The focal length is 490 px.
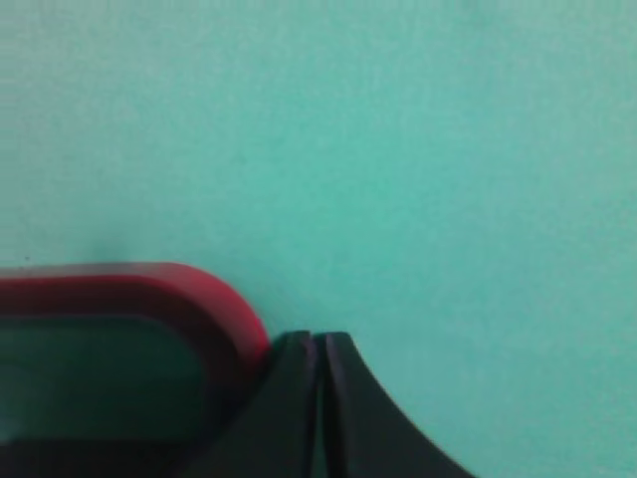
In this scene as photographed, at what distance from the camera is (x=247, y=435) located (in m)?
0.072

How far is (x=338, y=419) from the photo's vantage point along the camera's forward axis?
0.259 feet

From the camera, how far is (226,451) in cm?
6.8

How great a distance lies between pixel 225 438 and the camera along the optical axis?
0.234 ft

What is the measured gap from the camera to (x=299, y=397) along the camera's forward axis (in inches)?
3.30

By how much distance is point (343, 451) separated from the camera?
69 mm

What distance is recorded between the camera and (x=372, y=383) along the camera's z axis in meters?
0.089

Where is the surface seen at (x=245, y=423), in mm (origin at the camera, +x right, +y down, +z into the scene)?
(-12, 31, 76)

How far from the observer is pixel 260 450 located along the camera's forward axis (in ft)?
0.223

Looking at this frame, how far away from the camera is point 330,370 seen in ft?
0.312
